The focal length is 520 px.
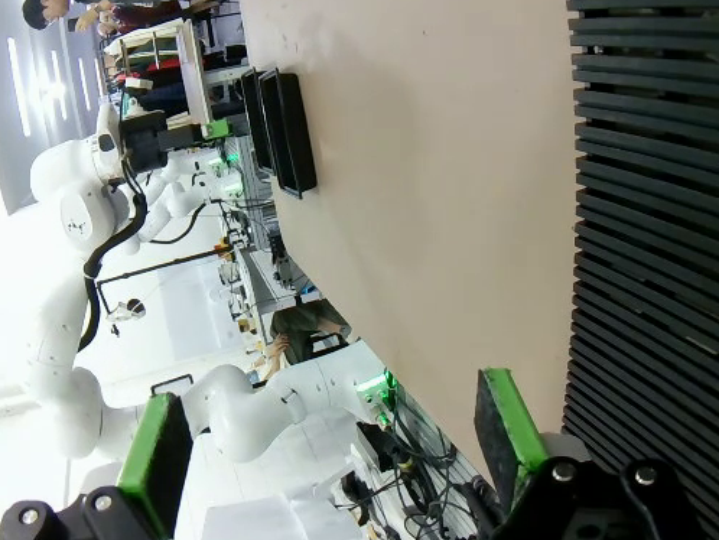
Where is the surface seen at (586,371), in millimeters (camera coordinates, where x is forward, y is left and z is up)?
(257, -121, -54)

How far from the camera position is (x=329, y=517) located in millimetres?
1172

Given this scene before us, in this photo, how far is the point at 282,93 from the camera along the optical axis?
700 mm

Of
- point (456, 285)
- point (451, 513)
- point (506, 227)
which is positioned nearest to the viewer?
point (506, 227)

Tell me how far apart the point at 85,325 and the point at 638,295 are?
2.960 ft

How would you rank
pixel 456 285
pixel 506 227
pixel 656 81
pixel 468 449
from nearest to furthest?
pixel 656 81 < pixel 506 227 < pixel 456 285 < pixel 468 449

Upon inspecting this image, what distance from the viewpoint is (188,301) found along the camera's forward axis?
269.8cm

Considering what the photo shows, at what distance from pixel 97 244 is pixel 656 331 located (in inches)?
31.36

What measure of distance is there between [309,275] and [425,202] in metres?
0.527

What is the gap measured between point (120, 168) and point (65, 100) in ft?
20.843

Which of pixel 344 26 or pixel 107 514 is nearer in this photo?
pixel 107 514

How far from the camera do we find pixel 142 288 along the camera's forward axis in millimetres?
2780

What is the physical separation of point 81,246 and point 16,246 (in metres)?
3.657

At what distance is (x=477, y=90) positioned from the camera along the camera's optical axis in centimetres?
31.8

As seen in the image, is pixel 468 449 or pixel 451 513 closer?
pixel 468 449

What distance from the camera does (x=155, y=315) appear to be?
9.124 feet

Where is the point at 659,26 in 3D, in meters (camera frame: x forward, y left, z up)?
(0.157, -0.112, 0.089)

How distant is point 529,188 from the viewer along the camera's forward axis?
29.8 cm

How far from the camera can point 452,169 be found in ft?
1.238

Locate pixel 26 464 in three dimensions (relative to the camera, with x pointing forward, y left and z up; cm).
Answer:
(327.4, 255.8, -151.4)

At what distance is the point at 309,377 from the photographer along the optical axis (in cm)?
103.1

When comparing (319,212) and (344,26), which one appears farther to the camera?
(319,212)

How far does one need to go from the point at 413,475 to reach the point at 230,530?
48.9 cm
